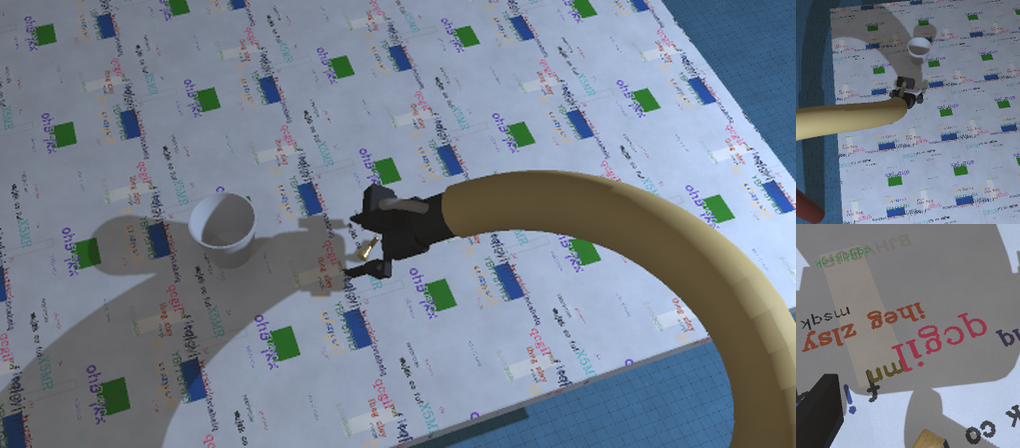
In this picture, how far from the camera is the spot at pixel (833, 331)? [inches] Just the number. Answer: 5.4
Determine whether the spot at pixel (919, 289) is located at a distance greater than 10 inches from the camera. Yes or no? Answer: no
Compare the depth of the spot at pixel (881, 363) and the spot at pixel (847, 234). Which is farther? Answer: spot at pixel (847, 234)
